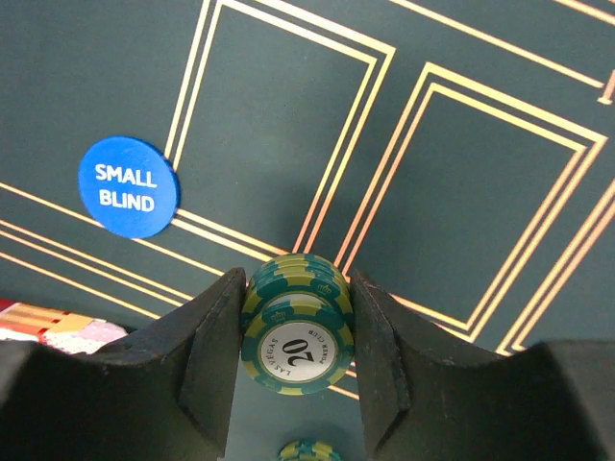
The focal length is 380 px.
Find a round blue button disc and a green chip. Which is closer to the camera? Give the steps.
Round blue button disc: at (129, 189), depth ≈ 17.7 cm
Green chip: at (298, 346), depth ≈ 12.4 cm
Comparison: 12.4 < 17.7
Closer to the camera: green chip
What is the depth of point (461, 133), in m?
0.16
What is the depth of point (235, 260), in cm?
18.6
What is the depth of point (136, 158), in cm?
17.2
